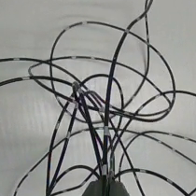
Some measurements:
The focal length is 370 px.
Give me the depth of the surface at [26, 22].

Approx. 0.254 meters

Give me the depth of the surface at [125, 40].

Approx. 0.273 meters

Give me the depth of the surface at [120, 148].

Approx. 0.271 meters

